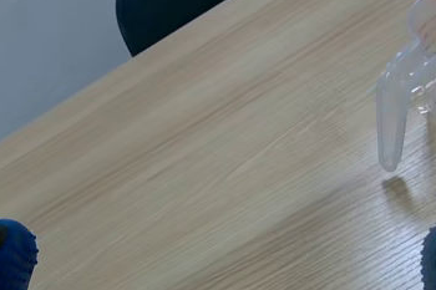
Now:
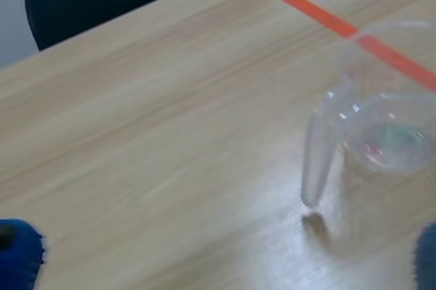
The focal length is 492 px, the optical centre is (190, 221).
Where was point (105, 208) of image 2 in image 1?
[194, 190]
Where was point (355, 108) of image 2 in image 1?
[425, 64]
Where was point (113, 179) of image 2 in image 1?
[201, 164]
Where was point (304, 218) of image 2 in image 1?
[384, 182]
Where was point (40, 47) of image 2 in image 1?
[133, 54]
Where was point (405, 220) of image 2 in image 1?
out of view
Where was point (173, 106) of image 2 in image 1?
[254, 90]
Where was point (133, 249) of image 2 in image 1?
[220, 225]
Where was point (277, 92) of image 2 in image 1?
[356, 63]
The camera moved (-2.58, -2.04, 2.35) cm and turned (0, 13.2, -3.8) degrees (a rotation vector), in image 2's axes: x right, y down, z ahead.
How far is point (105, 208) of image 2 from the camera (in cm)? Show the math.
In image 1: (194, 190)
Lens distortion: small
Without the rotation = (194, 190) rotated by (0, -13.2, 3.8) degrees = (81, 186)
Parallax in x = 81 - 105 = -24 px
Pixels from centre = 81 - 190 = -109 px
Depth = (focal length * move right - pixels from centre * move ahead) / parallax = (492 * (-2.58) - (-109) * 2.35) / (-24) = (-1269.36 - (-256.15)) / (-24) = -1013.21 / (-24) = 42.2 cm
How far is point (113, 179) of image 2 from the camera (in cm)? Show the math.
In image 1: (201, 164)
Lens distortion: small
Without the rotation = (201, 164) rotated by (0, -13.2, 3.8) degrees = (90, 160)
Parallax in x = 90 - 113 = -23 px
Pixels from centre = 90 - 190 = -100 px
Depth = (focal length * move right - pixels from centre * move ahead) / parallax = (492 * (-2.58) - (-100) * 2.35) / (-23) = (-1269.36 - (-235)) / (-23) = -1034.36 / (-23) = 45.0 cm
